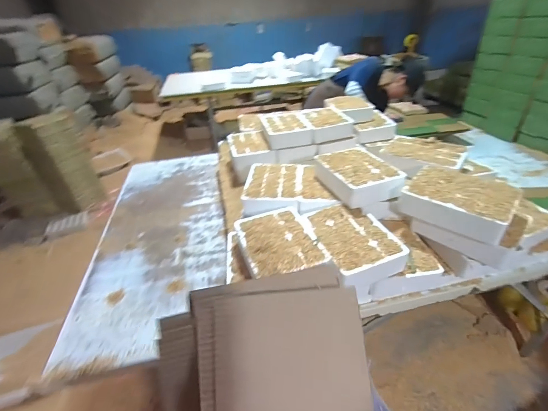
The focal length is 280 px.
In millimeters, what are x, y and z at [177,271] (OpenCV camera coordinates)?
(-331, 224, 969)

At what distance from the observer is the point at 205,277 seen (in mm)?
933

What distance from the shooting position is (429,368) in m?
1.40

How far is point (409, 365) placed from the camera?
139.6 cm

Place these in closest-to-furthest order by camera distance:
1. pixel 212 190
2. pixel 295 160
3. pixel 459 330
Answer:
pixel 295 160
pixel 212 190
pixel 459 330

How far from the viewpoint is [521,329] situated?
148.7 centimetres

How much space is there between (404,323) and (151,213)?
1.36 m

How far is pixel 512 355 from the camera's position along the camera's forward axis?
4.619 ft

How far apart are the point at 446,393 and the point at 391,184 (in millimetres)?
1144

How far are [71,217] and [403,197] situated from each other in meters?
2.59

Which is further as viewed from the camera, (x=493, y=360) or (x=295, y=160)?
(x=493, y=360)

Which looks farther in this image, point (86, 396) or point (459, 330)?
point (459, 330)

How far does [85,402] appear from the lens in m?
1.22

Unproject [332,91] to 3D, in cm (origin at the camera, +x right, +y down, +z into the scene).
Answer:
(38.6, -75.0, 187.1)

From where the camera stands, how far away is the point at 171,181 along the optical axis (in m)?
1.46

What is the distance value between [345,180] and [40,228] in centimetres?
246.8

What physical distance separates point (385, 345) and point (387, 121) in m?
1.11

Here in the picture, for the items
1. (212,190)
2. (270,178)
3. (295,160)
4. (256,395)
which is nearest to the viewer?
(256,395)

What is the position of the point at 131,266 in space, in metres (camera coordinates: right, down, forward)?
(-0.498, 0.212, 0.988)

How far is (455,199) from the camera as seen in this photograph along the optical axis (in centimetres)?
71.5

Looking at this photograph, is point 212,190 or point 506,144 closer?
point 212,190

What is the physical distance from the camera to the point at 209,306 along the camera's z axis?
30.7 centimetres

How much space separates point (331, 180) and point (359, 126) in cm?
59.4
